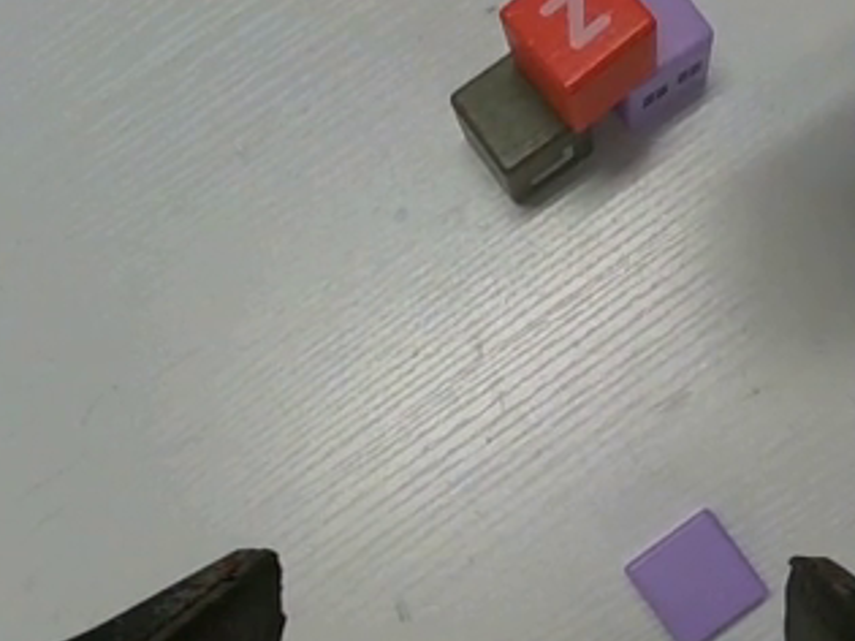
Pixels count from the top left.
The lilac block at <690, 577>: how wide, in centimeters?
3.1 centimeters
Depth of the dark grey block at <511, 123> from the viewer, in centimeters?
29.8 centimeters
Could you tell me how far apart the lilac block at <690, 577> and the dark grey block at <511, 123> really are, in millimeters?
139 millimeters
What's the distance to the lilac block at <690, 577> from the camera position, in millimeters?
313 millimeters
